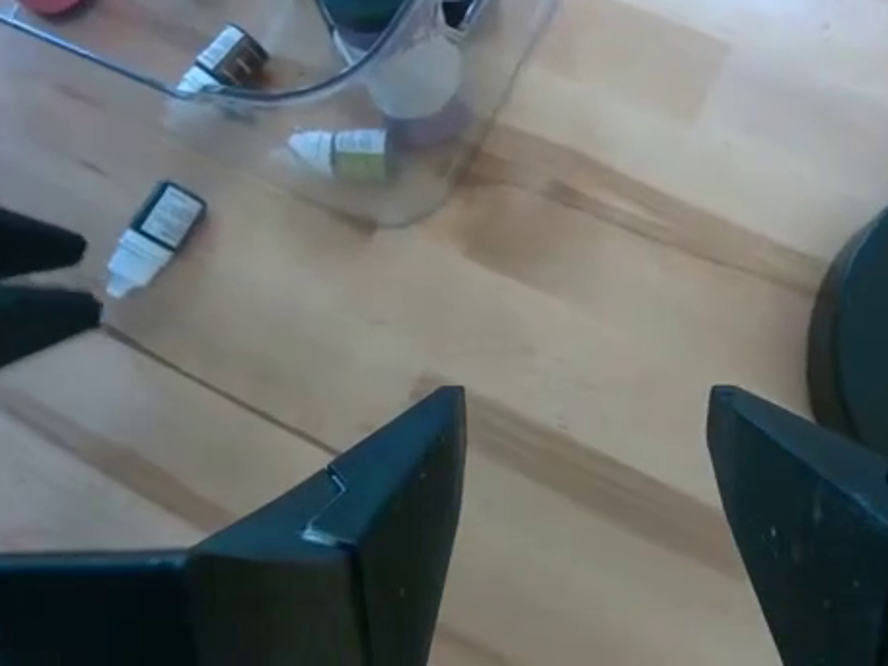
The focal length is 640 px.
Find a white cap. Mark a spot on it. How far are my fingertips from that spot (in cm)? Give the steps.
Where the fingertips would meet: pixel (602, 424), depth: about 10.9 cm
White cap: pixel (139, 258), depth: about 23.8 cm
Ahead = object depth - fingertip depth = 23.8 - 10.9 = 12.9 cm
Right of the fingertips: about -16.2 cm
Down from the fingertips: about -4.1 cm
Total distance = sqrt(ahead^2 + right^2 + down^2) = sqrt(12.9^2 + (-16.2)^2 + (-4.1)^2) = 21.1 cm
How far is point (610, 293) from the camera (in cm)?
24.1
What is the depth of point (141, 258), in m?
0.238
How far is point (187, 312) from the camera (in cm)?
24.7
